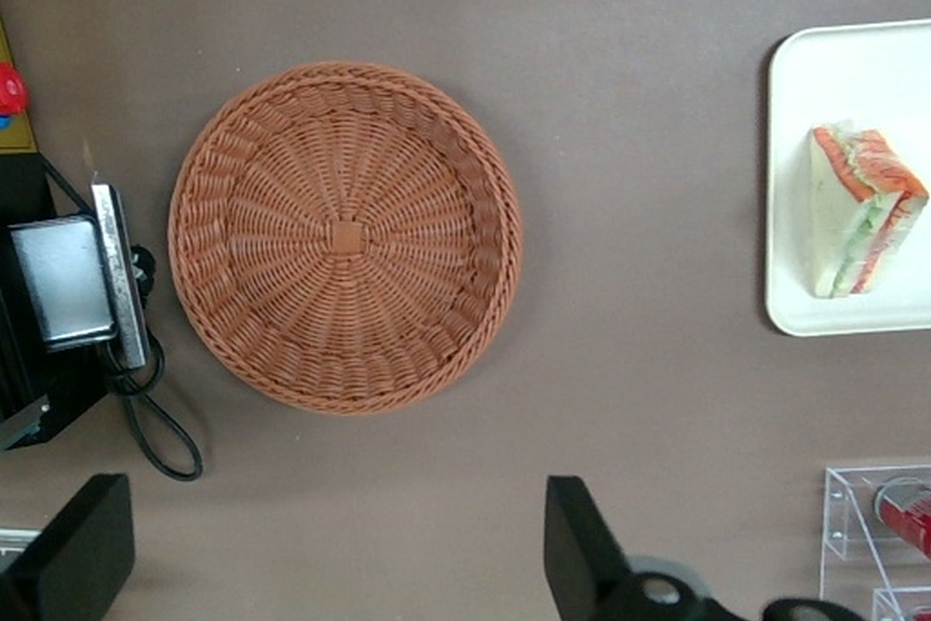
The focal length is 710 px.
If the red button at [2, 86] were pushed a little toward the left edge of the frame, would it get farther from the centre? yes
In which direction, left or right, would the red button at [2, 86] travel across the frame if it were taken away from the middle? left
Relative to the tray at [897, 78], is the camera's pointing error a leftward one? yes
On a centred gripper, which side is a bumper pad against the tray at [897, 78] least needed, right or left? left
